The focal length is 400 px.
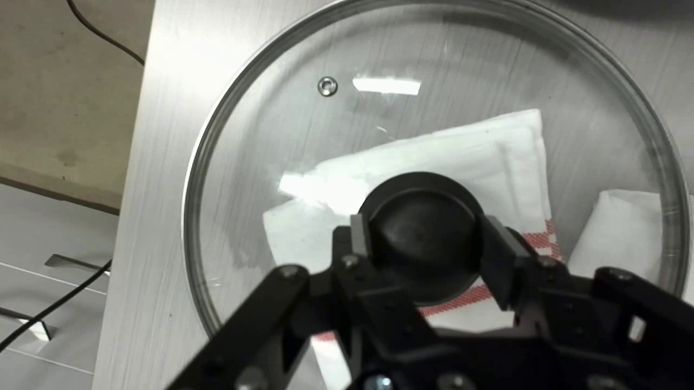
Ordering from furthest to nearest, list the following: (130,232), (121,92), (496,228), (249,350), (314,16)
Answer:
(121,92), (130,232), (314,16), (496,228), (249,350)

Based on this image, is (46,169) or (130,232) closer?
(130,232)

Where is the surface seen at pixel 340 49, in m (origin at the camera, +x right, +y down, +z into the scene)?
(-0.004, -0.087, 0.235)

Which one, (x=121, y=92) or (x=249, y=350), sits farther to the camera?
(x=121, y=92)

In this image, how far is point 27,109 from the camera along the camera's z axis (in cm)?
118.2

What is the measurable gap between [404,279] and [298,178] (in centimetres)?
11.6

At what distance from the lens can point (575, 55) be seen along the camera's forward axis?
0.724 ft

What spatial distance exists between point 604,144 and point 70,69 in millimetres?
1367

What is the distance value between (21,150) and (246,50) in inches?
52.63

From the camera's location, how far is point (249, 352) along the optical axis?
8.7cm

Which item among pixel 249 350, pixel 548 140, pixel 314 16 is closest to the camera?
pixel 249 350

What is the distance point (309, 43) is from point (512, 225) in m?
0.160

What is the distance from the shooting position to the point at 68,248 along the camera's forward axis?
0.856 meters

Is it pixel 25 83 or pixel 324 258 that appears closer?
pixel 324 258

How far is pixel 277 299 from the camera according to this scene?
0.344 feet

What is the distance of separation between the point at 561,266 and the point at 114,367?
1.020ft

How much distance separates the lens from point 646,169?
231mm

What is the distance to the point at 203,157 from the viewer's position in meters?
0.222

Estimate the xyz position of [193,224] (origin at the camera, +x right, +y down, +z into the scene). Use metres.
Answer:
(-0.087, 0.016, 0.226)

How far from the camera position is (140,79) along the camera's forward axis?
114.1cm

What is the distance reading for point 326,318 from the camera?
0.118m

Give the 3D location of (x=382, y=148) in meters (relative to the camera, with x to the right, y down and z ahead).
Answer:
(0.020, -0.027, 0.228)

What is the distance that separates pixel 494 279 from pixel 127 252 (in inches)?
9.58
